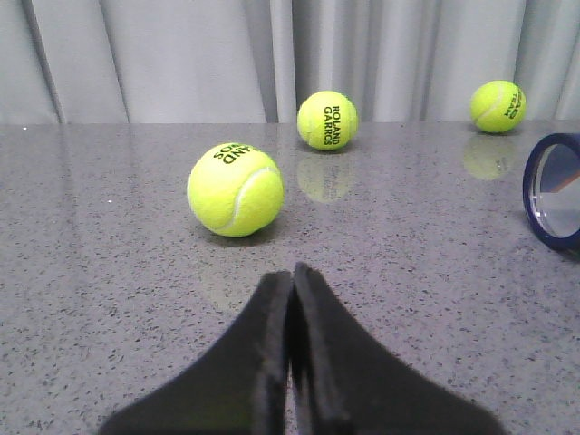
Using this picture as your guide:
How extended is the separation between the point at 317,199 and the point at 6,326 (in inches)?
9.38

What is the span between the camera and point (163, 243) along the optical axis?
0.32 meters

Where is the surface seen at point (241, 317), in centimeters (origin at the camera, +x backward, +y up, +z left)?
(-9.3, -2.5, 1.0)

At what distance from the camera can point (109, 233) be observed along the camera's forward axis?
0.33 meters

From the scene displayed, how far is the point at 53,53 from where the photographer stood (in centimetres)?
58.6

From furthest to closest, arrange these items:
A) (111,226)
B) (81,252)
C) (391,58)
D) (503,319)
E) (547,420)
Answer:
(391,58)
(111,226)
(81,252)
(503,319)
(547,420)

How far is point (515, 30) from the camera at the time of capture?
23.54 inches

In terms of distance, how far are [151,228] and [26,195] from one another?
14.7 centimetres

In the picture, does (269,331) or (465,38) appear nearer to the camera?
(269,331)

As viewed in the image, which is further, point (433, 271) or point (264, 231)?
point (264, 231)

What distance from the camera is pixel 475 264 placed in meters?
0.29

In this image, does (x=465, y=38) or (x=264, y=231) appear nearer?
(x=264, y=231)

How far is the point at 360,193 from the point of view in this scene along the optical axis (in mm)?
398

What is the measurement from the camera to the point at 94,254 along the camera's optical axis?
0.30m

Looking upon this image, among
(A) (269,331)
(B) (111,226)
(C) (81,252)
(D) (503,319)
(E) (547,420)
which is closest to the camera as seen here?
(A) (269,331)

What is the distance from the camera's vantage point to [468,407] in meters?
0.06

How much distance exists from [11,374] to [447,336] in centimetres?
20.9

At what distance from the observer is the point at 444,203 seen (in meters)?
0.38

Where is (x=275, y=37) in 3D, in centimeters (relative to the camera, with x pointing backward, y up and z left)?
(-59.7, 21.4, 2.1)

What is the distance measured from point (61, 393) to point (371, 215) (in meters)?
0.24

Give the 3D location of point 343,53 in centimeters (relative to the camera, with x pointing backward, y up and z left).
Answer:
(-60.3, 19.5, -7.1)

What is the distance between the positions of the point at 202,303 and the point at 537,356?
17.3 centimetres

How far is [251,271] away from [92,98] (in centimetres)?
45.5
